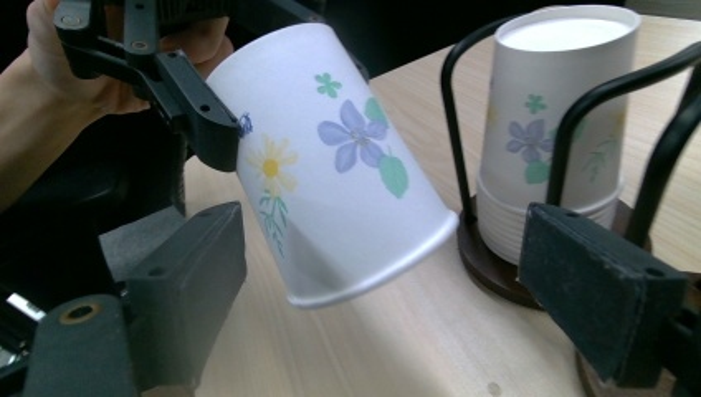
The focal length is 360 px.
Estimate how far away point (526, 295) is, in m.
0.196
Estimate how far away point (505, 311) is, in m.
0.203
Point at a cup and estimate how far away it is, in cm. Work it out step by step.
Pixel: (356, 217)
Endpoints: (262, 37), (385, 282)
Apparent size = √((385 - 262)² + (282 - 37)²) = 274 px
Real size ≈ 8.7 cm
Depth = focal length · real size / apparent size = 360 · 8.7 / 274 = 11.4 cm
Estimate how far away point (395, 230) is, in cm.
11.1
